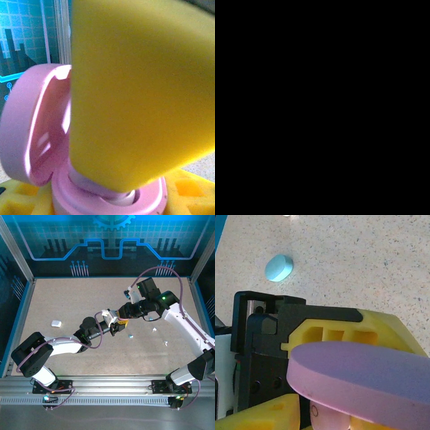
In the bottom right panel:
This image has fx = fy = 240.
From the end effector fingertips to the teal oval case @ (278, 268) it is fifteen inches.
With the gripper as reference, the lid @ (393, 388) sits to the right.
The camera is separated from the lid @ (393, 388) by two inches.
